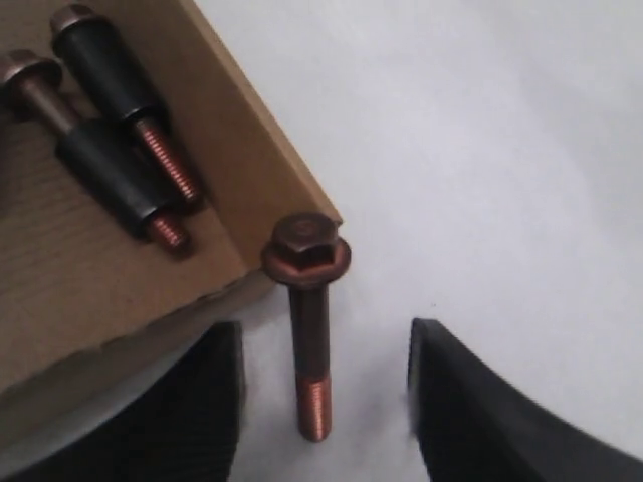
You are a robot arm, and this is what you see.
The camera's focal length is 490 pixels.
pixel (91, 458) vs pixel (346, 141), which is further away
1) pixel (91, 458)
2) pixel (346, 141)
2
Check whether the distance from the camera to pixel (247, 372) is below 8 cm.
1) No
2) Yes
1
Pixel (346, 141) and pixel (91, 458): distance?
1) 10 cm
2) 16 cm
2
Tell me the distance from the viewpoint to pixel (399, 303).
1) 29 cm
2) 12 cm
3) 18 cm
3
Under 10 cm from the camera, pixel (531, 227)?
1) Yes
2) No
2
Tell me the distance from the camera to pixel (319, 176).
1) 38 cm
2) 10 cm
3) 73 cm
4) 19 cm
4
